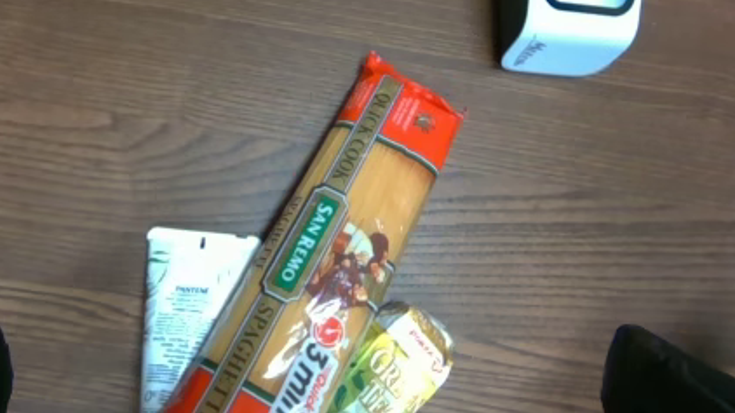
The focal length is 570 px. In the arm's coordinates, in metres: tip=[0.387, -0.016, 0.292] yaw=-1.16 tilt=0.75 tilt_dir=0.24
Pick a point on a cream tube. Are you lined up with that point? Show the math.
Cream tube: at (197, 258)
Where the gripper would land if lowered vertically: (228, 328)
Gap right in the picture ~ -0.021 m
Gap up in the picture ~ 0.043 m
Picture right, in the arm's axes = (cos(yaw), sin(yaw)) = (cos(-1.16), sin(-1.16)) = (0.399, -0.917)
Picture up, in the arm's axes = (-sin(yaw), cos(yaw)) = (0.917, 0.399)
Move = gap right * picture right + gap up * picture up = -0.021 * (0.399, -0.917) + 0.043 * (0.917, 0.399) = (0.031, 0.036) m
Goal = tip + move = (0.387, -0.016) + (0.031, 0.036) = (0.418, 0.020) m
Length of the move = sqrt(0.031**2 + 0.036**2) = 0.048 m
Lined up (within 0.02 m)? 0.048 >= 0.02, so no
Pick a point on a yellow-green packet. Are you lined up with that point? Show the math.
Yellow-green packet: at (397, 370)
Where the gripper would land if lowered vertically: (228, 328)
Gap right in the picture ~ 0.103 m
Gap up in the picture ~ -0.023 m
Picture right, in the arm's axes = (cos(yaw), sin(yaw)) = (cos(-1.16), sin(-1.16)) = (0.399, -0.917)
Picture up, in the arm's axes = (-sin(yaw), cos(yaw)) = (0.917, 0.399)
Move = gap right * picture right + gap up * picture up = 0.103 * (0.399, -0.917) + (-0.023) * (0.917, 0.399) = (0.020, -0.104) m
Goal = tip + move = (0.387, -0.016) + (0.020, -0.104) = (0.407, -0.120) m
Length of the move = sqrt(0.020**2 + (-0.104)**2) = 0.106 m
Lined up (within 0.02 m)? 0.106 >= 0.02, so no
